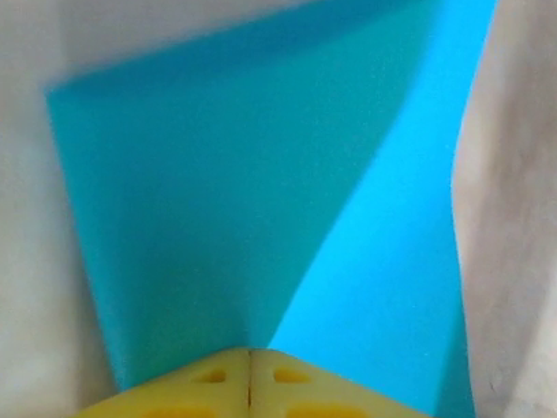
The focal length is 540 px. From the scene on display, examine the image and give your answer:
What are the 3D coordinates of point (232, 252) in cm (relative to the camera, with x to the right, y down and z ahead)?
(-0.8, 0.7, 9.1)

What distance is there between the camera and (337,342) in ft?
0.39

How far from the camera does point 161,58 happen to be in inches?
2.99

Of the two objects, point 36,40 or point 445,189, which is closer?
point 36,40

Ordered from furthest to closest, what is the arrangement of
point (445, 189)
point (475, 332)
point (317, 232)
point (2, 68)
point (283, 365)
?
point (475, 332)
point (445, 189)
point (317, 232)
point (283, 365)
point (2, 68)

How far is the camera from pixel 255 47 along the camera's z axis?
0.285 feet

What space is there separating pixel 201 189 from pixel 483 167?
0.10 meters

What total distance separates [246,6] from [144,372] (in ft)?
0.20

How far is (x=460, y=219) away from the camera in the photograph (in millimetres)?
147

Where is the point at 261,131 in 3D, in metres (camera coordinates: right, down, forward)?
(-0.003, -0.013, 0.091)

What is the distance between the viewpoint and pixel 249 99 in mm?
87

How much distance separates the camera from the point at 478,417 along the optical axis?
17.5 cm

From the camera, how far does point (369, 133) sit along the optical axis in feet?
0.37

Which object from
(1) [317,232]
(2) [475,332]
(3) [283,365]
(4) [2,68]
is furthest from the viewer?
(2) [475,332]

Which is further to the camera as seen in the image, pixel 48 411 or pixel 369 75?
pixel 369 75

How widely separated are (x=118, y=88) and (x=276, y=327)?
0.05 meters

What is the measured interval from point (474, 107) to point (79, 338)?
0.12 m

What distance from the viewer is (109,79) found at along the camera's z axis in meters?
0.07

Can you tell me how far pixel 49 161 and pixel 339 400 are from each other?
0.05 metres

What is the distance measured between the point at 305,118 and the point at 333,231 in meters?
0.03

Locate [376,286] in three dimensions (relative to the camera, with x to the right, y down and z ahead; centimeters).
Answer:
(2.2, 1.7, 12.5)

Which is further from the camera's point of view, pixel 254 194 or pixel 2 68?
pixel 254 194

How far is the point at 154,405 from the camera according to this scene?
0.07 metres
